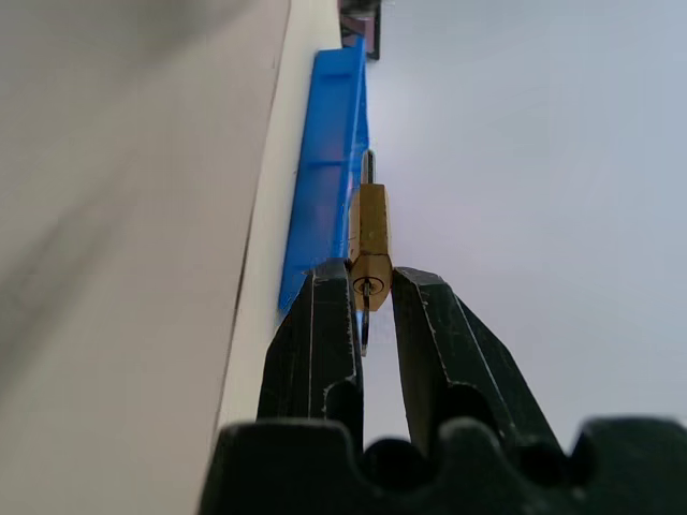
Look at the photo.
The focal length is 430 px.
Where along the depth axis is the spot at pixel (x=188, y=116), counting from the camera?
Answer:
21.2 cm.
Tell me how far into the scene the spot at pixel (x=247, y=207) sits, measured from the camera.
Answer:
30.5 cm.
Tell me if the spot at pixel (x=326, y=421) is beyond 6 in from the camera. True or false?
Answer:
False.
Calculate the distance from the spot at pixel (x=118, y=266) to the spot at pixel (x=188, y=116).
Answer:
8.8 cm.
